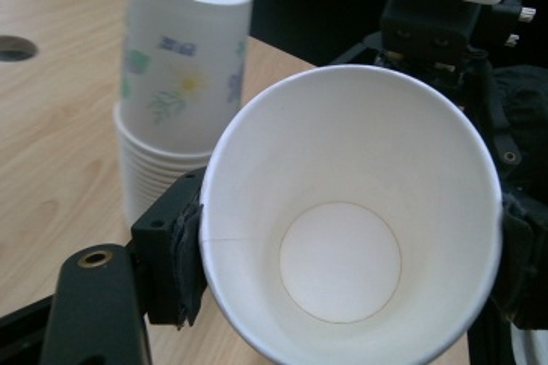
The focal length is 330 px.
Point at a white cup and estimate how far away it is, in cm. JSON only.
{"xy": [361, 256], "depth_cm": 11.3}
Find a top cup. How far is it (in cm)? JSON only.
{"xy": [183, 57], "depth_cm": 14.8}
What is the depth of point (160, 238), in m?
0.065
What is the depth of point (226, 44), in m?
0.154
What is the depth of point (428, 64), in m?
0.187
